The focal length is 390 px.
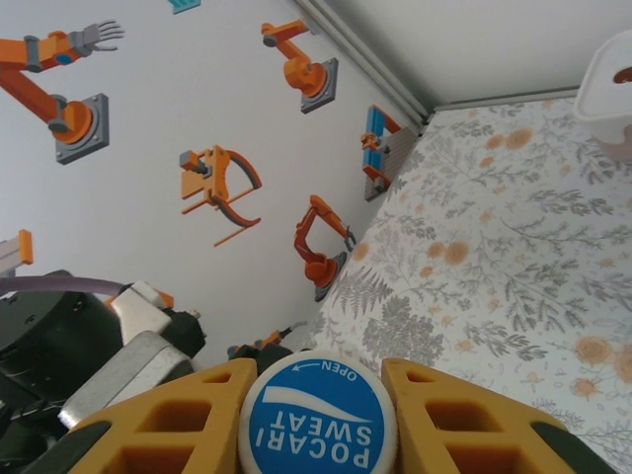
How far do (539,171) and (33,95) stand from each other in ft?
2.410

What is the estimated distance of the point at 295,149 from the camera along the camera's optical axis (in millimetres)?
760

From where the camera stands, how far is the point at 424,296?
0.587 meters

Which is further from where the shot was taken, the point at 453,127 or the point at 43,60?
the point at 453,127

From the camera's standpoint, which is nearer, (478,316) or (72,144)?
(478,316)

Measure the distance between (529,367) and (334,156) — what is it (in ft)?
1.728

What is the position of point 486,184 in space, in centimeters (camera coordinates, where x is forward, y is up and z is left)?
(60.3, 8.1, -26.3)

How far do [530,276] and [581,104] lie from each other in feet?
0.675

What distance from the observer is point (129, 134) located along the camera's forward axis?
24.67 inches

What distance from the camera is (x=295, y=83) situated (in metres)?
0.732

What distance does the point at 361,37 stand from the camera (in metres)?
0.761

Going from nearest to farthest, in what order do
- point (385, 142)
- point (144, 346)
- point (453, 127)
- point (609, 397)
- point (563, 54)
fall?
point (144, 346)
point (609, 397)
point (563, 54)
point (453, 127)
point (385, 142)

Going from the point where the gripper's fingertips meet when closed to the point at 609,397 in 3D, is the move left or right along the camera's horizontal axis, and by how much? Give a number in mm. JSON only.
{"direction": "right", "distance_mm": 273}

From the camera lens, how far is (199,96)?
661 millimetres

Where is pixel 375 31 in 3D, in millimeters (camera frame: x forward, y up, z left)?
(758, 402, -115)

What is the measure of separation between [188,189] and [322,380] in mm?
660

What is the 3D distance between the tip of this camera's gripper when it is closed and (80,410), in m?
0.101

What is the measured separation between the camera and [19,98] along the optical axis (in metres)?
0.556

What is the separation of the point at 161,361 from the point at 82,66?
0.605 meters

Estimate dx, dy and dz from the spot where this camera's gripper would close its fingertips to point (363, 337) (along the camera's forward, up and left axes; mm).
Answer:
(548, -133, -77)

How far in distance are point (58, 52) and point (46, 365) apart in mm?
555

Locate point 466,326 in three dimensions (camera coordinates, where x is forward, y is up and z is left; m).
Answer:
(0.508, -0.118, -0.196)

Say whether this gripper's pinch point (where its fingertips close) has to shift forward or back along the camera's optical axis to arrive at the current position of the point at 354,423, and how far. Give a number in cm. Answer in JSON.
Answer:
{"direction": "back", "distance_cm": 2.4}

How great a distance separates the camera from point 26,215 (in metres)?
0.586

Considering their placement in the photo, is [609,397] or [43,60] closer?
[609,397]

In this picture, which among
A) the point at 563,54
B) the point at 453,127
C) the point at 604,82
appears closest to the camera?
the point at 604,82

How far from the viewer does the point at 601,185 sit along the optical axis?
464 millimetres
